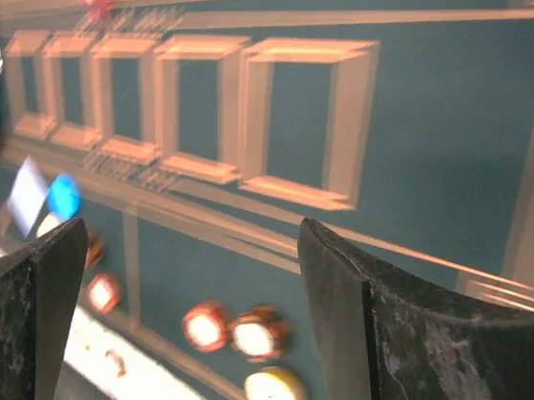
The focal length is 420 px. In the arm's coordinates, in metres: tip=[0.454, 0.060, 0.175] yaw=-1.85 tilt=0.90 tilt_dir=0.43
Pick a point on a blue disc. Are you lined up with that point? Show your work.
Blue disc: at (63, 192)
Going straight down, the gripper lands at: (361, 155)
Offset right in the image ≈ -0.360 m
Offset up in the image ≈ -0.087 m
Image right, in the arm's axes = (cos(yaw), sin(yaw)) = (cos(-1.85), sin(-1.85)) = (-0.276, -0.961)
Image up, in the arm's axes = (-sin(yaw), cos(yaw)) = (0.961, -0.276)
Move = offset right × image right + offset up × image up = -0.360 × (-0.276, -0.961) + (-0.087) × (0.961, -0.276) = (0.016, 0.370) m
Goal = tip + move = (0.454, 0.060) + (0.016, 0.370) = (0.470, 0.430) m
Distance to move = √(0.016² + 0.370²) = 0.370 m
Lined up (within 0.02 m)? 0.370 ≥ 0.02, so no
